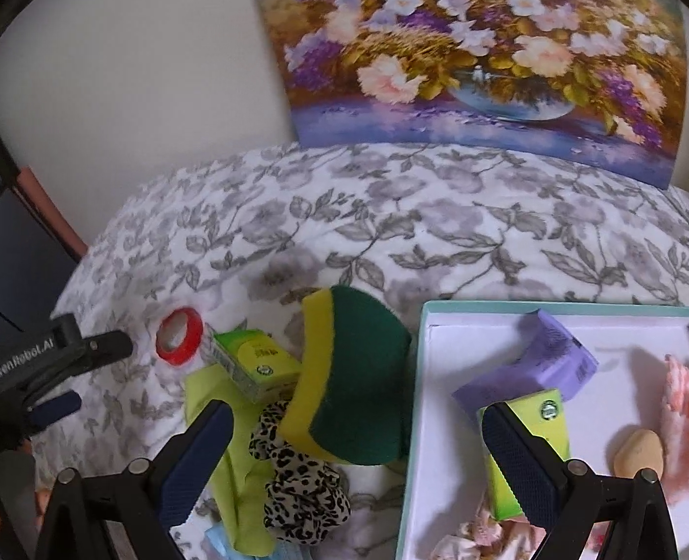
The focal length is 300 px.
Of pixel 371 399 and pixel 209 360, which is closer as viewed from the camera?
pixel 371 399

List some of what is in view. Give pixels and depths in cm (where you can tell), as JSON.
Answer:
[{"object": "green-and-yellow sponge", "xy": [354, 375], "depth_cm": 15.6}, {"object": "flower painting", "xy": [486, 58]}, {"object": "tan puff", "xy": [640, 453]}, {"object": "leopard scrunchie", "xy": [301, 477], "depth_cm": 13.9}, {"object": "floral scrunchie", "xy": [467, 548], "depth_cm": 10.4}, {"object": "teal-rimmed tray", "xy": [569, 309], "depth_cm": 17.3}]

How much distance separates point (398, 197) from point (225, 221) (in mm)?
225

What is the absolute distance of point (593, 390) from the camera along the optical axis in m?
0.151

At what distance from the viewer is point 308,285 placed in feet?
0.894

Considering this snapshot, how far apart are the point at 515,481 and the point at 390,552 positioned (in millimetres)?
126

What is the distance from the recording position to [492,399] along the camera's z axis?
154 mm

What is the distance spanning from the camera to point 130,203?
56.8 cm

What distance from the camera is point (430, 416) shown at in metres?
0.177

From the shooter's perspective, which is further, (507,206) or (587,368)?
(507,206)

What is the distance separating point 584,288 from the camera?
20.2 cm

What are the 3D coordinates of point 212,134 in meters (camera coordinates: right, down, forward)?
(-0.268, -0.301, 0.520)

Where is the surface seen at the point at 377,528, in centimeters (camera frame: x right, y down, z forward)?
(2.0, 15.4, 14.0)

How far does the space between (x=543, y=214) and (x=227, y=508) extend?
0.378 meters

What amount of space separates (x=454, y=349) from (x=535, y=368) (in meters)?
0.062

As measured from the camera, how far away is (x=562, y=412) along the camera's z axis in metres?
0.117

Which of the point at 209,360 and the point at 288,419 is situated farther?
the point at 209,360

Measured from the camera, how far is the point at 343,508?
13.9cm
